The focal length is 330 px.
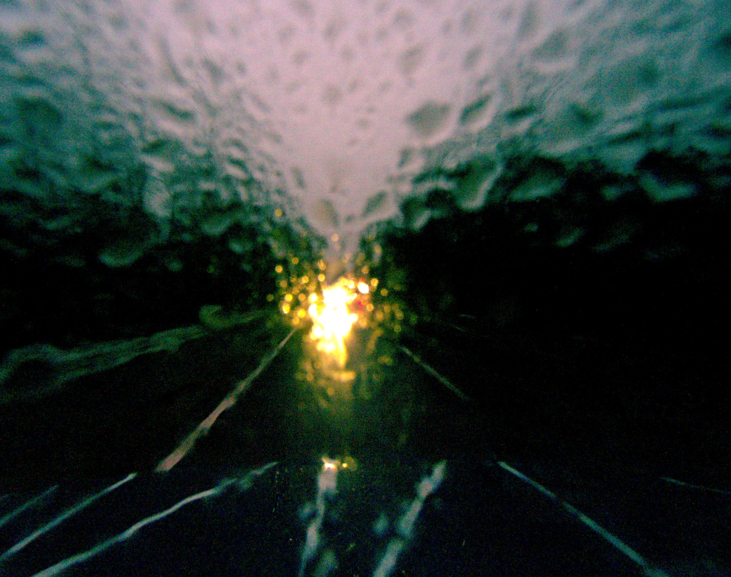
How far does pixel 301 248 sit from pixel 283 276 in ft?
19.8

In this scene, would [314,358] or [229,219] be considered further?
[229,219]

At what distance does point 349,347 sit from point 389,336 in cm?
245

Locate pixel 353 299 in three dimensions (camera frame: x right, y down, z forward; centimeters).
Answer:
(-222, 172, 5376)

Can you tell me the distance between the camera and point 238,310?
28.6 m

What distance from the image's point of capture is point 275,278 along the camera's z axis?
171ft

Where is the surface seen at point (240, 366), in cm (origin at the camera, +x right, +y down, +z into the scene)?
(-298, 185, 757)

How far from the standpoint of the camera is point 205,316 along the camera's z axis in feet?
68.3

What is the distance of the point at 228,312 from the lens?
1065 inches

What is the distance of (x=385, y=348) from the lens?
9.51 metres

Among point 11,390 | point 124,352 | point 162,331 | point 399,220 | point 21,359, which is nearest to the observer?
point 11,390

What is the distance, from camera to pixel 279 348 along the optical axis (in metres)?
9.84

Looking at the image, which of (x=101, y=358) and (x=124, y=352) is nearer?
(x=101, y=358)

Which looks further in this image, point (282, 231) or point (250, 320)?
point (282, 231)

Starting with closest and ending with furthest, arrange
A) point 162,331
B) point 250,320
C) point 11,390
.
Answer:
point 11,390 < point 162,331 < point 250,320

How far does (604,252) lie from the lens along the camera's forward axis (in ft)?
51.8

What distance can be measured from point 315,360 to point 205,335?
8.34m

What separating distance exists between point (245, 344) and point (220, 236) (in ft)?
77.2

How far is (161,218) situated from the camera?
3136cm

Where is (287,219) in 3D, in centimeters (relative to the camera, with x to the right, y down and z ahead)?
(-1365, -1196, 5665)

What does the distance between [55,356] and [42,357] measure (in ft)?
1.74

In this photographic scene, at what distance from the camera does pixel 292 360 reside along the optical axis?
26.0ft

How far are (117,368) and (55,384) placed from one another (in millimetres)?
1560
